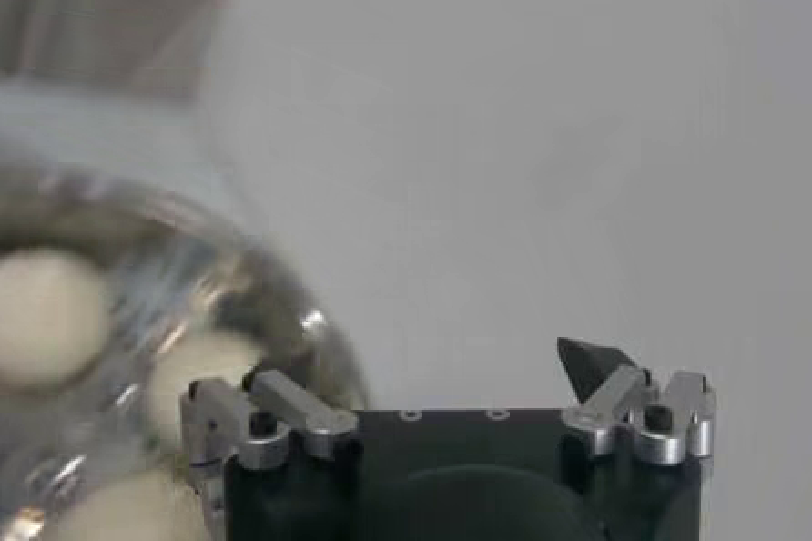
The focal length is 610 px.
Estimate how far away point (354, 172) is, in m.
0.636
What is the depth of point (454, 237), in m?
0.544
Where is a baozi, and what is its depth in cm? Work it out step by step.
Position in the image: (31, 312)
Edge pixels: (32, 248), (32, 387)
Size in the image = 387 − 248 = 139 px
Physical size ≈ 7.7 cm
Depth = focal length × physical size / size in the image = 610 × 7.7 / 139 = 33.8 cm
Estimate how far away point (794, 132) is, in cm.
36.8
